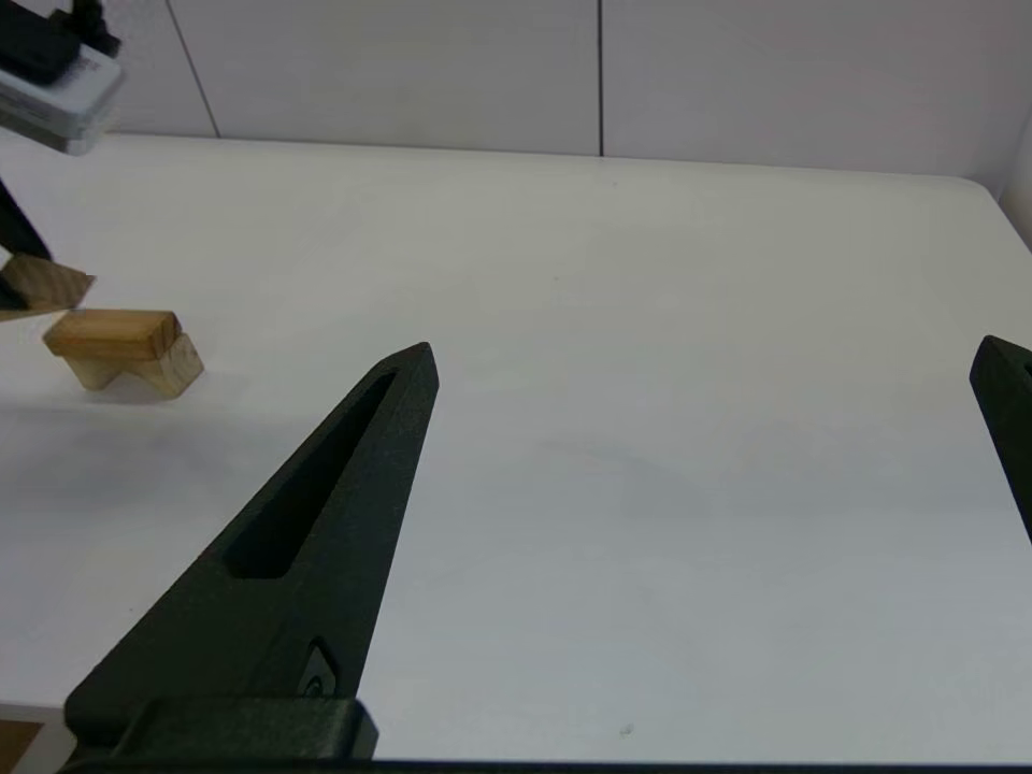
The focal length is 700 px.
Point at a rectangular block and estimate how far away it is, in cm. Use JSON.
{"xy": [99, 334], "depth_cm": 40.0}
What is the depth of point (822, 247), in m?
0.603
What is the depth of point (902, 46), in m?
0.599
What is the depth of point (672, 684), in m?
0.307
